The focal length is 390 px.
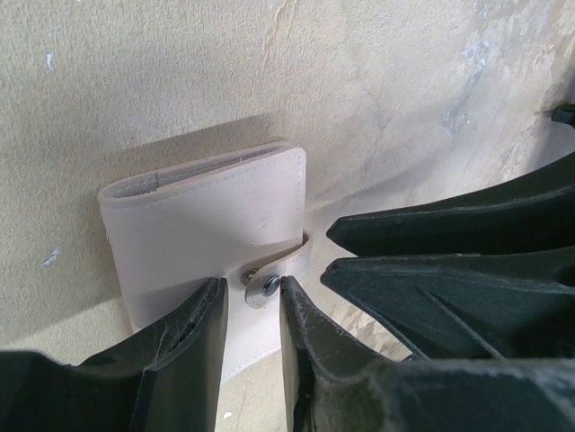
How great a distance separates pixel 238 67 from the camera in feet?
0.437

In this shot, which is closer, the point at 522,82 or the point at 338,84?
the point at 338,84

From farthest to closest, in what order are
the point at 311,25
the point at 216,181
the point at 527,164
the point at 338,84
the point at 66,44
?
the point at 527,164 → the point at 338,84 → the point at 311,25 → the point at 216,181 → the point at 66,44

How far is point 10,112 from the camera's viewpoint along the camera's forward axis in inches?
3.78

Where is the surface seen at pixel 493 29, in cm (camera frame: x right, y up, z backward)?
(12.1, 11.0, -23.1)

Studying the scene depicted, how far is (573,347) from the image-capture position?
0.131 metres

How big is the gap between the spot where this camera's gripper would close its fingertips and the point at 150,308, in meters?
0.038

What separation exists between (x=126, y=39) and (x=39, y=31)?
0.021 meters

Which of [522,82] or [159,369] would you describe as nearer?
[159,369]

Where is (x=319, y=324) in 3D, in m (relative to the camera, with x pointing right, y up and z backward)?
(0.008, -0.027, -0.095)

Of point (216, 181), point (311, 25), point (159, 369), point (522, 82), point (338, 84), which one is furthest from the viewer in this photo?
point (522, 82)

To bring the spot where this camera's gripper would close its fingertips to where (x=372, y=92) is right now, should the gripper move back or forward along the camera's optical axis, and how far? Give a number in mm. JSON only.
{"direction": "forward", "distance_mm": 37}

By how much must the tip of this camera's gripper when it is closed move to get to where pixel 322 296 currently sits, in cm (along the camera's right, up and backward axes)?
(3.4, -2.2, -8.7)

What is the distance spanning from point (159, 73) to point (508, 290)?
0.447 feet

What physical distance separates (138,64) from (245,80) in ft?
0.127

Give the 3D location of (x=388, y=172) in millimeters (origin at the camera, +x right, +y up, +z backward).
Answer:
(57, 25, -223)

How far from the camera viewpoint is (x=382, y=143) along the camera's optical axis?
8.13 inches

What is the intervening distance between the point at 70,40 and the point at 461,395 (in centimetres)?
11.4

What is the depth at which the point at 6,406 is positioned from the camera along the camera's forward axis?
29 mm

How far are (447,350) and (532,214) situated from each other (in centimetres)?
6.4

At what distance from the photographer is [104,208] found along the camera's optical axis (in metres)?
0.113

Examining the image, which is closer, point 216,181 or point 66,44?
point 66,44

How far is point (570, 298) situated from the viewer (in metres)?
0.131

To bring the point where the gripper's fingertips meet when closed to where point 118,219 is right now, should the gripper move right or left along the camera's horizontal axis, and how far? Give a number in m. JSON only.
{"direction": "left", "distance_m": 0.037}

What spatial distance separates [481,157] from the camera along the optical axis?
29.6cm

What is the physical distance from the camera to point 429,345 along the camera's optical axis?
0.524ft

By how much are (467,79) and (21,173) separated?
0.236 meters
